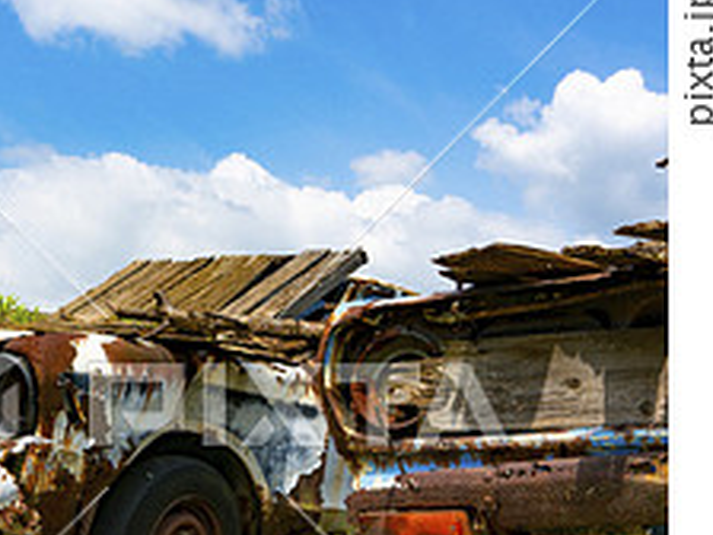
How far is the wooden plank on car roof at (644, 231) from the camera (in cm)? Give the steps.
Edges: (614, 230), (668, 233)
Real span: about 16.1 cm
Span in pixels = sqrt((668 - 614)^2 + (233 - 230)^2) = 54 px
Focal length: about 1020 px
Depth = focal length * real span / span in pixels = 1020 * 16.1 / 54 = 304.1 cm
